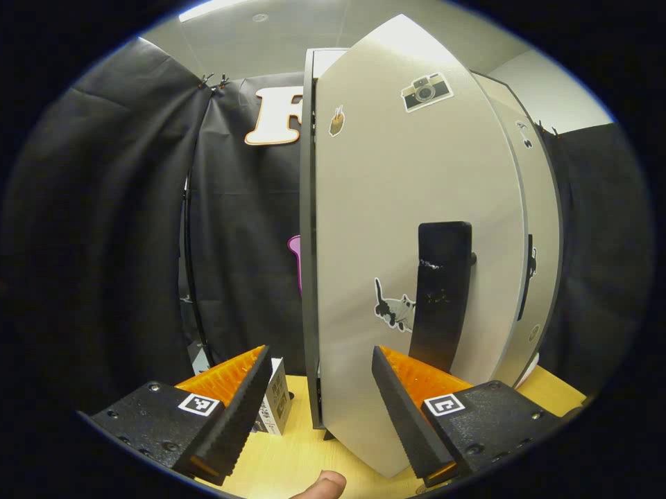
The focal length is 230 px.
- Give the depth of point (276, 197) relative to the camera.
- roughly 61.4 centimetres
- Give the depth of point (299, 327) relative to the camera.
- roughly 65.0 centimetres
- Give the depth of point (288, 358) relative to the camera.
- roughly 65.7 centimetres
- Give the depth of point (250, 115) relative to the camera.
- roughly 59.1 centimetres
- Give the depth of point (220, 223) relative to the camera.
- roughly 61.2 centimetres
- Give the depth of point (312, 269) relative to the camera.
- roughly 28.0 centimetres
